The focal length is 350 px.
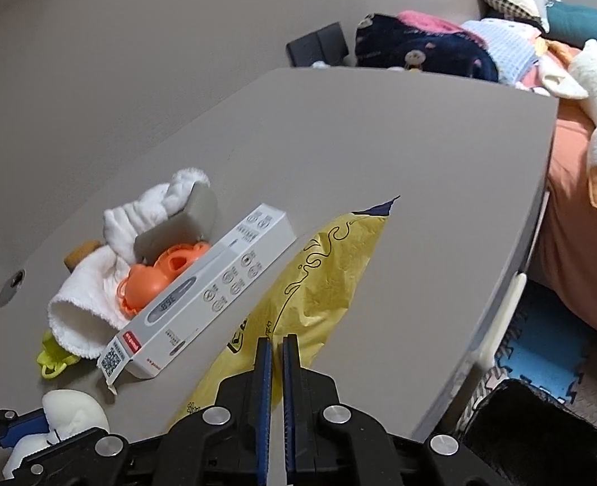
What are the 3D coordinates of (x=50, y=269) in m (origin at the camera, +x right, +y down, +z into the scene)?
(-0.302, 0.029, 0.341)

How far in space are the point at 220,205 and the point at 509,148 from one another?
0.901ft

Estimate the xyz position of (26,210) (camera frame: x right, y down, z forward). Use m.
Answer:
(-0.379, -0.051, 0.371)

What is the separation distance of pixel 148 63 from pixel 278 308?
1.575ft

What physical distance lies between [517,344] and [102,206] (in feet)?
3.40

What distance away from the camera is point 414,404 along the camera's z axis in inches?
5.87

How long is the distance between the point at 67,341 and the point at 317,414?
0.20 m

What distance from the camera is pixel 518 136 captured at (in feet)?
0.89

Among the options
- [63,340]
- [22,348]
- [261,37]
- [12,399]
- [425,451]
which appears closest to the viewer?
[425,451]

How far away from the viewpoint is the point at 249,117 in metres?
0.46

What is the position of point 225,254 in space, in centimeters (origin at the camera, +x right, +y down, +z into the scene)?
(-4.8, 0.7, 22.4)

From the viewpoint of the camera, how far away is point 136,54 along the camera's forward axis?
1.356 feet

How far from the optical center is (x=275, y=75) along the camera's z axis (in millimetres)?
577

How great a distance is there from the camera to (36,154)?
359 mm

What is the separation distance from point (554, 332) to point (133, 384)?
3.491 feet

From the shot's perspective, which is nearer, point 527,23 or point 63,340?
point 63,340

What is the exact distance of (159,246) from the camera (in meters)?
0.26

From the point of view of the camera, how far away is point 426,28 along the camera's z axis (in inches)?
23.42

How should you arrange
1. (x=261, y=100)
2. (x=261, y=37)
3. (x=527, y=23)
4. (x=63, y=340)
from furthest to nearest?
(x=527, y=23) > (x=261, y=37) > (x=261, y=100) > (x=63, y=340)

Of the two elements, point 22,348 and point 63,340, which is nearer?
point 63,340

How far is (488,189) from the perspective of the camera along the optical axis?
235 millimetres

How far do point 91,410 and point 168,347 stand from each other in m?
0.07

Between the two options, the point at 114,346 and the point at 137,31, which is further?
the point at 137,31
